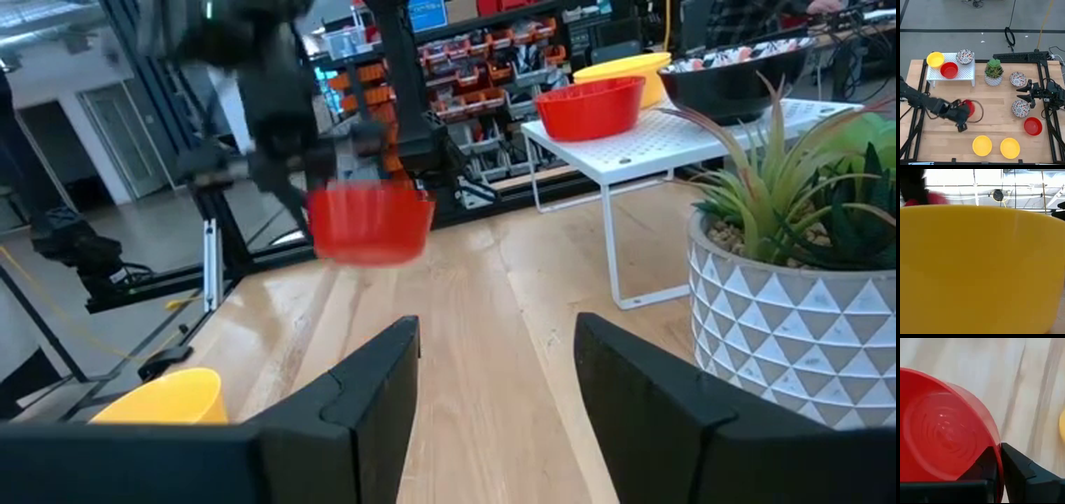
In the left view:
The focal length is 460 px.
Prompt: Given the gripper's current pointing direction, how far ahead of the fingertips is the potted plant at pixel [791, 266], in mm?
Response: 113 mm

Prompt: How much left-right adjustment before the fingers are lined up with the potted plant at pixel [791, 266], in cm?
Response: right by 16.0 cm

